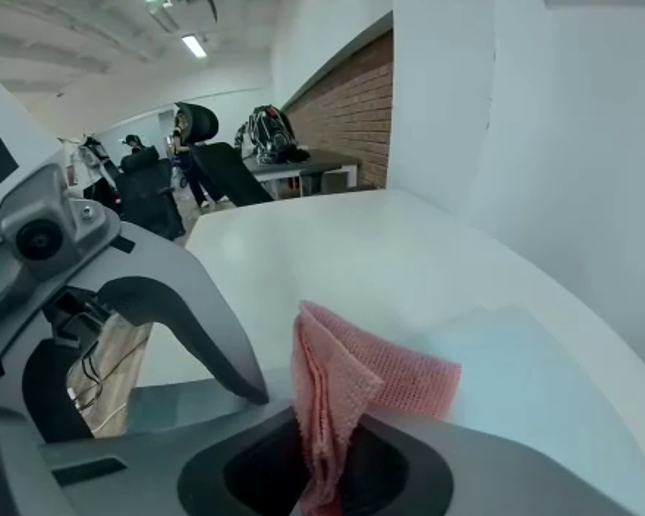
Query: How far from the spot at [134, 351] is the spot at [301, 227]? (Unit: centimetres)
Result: 162.5 centimetres
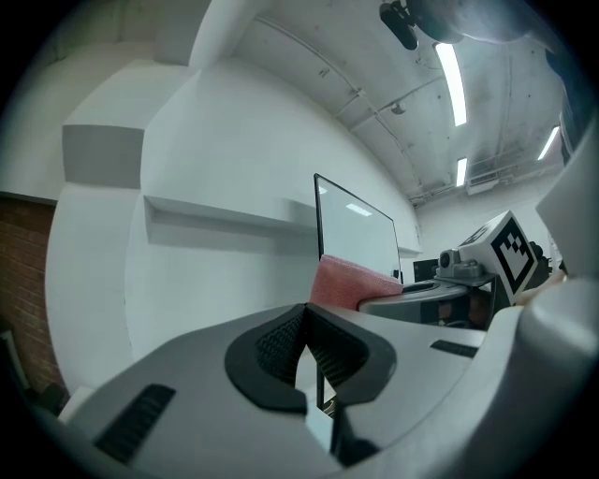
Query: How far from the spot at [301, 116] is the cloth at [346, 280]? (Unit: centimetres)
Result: 145.2 centimetres
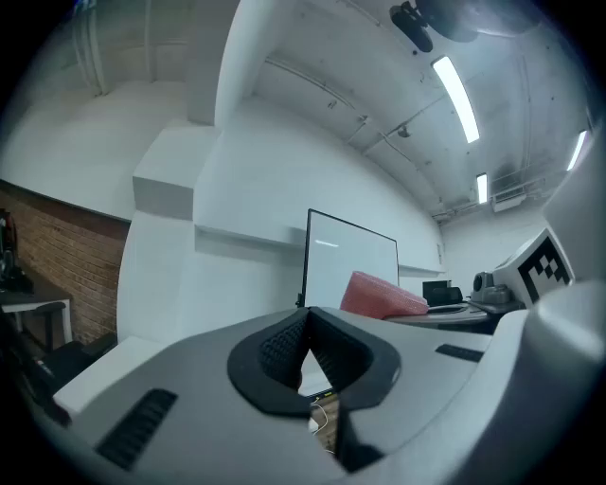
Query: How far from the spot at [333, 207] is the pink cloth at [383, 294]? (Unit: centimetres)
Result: 128.2 centimetres
